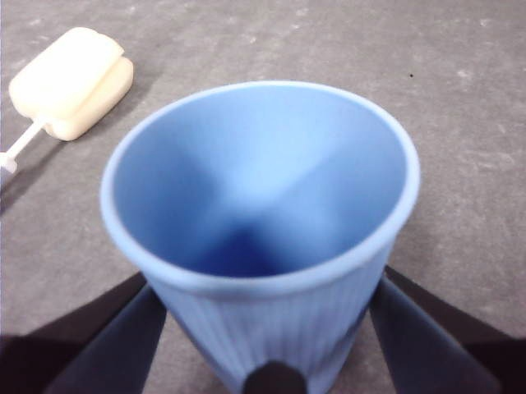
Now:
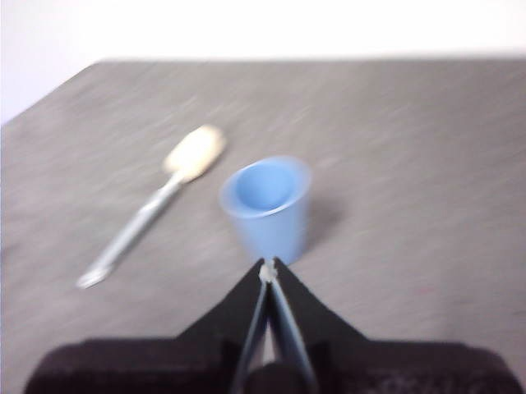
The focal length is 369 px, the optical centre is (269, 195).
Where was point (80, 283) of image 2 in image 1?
out of view
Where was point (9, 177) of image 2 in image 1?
out of view
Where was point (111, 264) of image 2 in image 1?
out of view
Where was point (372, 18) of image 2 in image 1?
out of view
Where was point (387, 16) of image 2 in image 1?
out of view
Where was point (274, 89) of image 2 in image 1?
out of view
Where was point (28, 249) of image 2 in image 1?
out of view
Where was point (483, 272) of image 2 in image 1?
out of view
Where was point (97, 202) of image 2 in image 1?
out of view
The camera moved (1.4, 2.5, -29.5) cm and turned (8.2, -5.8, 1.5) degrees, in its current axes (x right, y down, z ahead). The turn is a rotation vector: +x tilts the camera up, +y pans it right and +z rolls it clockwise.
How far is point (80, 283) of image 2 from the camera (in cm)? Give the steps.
Same point in image 1: out of view, so can't triangulate
Depth ≈ 46.3 cm
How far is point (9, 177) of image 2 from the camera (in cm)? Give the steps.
Same point in image 1: out of view, so can't triangulate
Depth ≈ 66.8 cm
